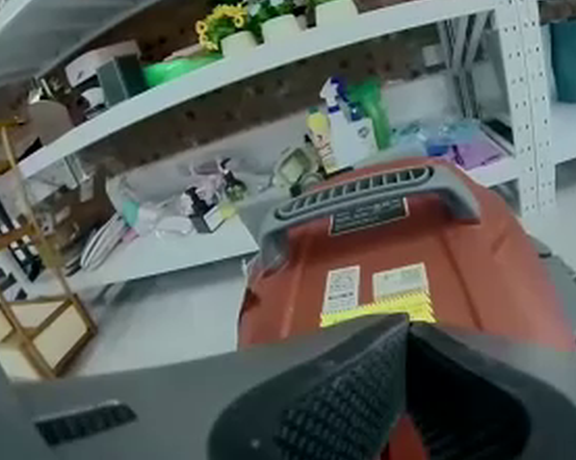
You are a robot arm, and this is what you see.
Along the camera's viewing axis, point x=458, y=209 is 17.3 cm out.
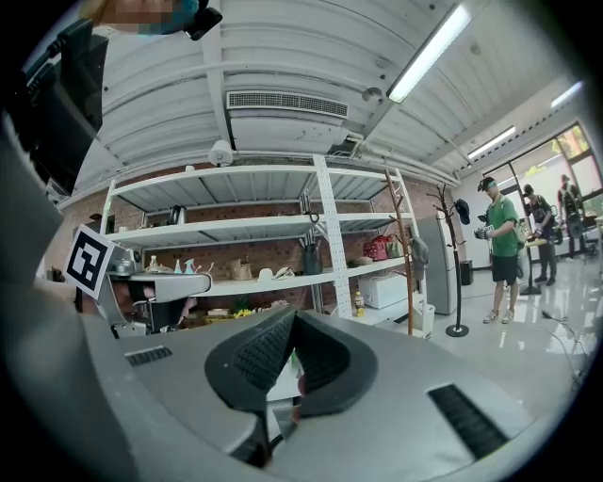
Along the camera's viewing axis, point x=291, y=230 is 121.7 cm out.
